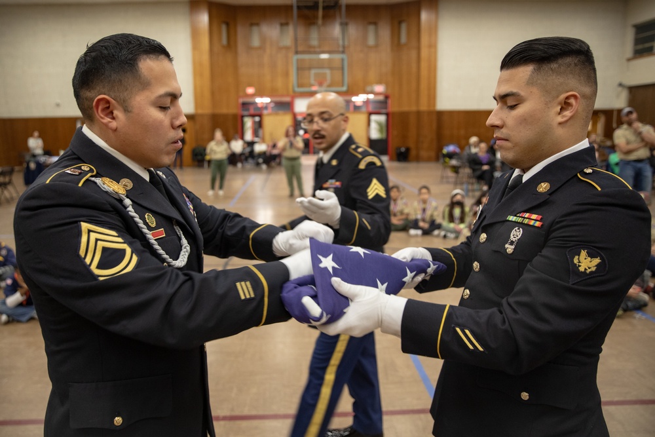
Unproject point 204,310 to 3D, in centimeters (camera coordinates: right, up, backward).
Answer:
(-36, -27, -145)

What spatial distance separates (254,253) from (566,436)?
59.9 inches

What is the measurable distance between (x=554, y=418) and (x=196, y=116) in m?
21.8

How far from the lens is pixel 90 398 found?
1.51m

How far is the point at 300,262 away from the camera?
1.70m

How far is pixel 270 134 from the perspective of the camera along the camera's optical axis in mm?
23406

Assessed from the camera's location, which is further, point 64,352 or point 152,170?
point 152,170

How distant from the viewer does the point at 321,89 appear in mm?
21438

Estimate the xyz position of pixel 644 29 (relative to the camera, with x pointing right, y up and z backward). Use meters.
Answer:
(12.55, 7.46, -19.62)

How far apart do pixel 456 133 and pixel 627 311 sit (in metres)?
18.3

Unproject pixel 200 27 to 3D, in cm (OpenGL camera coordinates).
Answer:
(-536, 806, -2098)

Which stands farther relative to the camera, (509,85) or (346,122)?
(346,122)

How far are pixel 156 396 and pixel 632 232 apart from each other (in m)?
1.54

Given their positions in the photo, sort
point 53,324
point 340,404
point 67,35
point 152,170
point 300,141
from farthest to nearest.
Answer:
point 67,35 → point 300,141 → point 340,404 → point 152,170 → point 53,324

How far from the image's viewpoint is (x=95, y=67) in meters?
1.59

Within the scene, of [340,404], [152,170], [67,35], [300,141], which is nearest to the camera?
[152,170]

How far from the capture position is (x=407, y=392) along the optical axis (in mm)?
3691

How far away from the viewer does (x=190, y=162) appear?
2236 cm

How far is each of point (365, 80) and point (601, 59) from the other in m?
10.1

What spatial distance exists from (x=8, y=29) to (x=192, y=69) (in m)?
7.62

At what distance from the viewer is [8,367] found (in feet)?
13.7

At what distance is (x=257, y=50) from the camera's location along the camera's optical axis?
2309 centimetres

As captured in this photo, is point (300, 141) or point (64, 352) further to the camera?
point (300, 141)
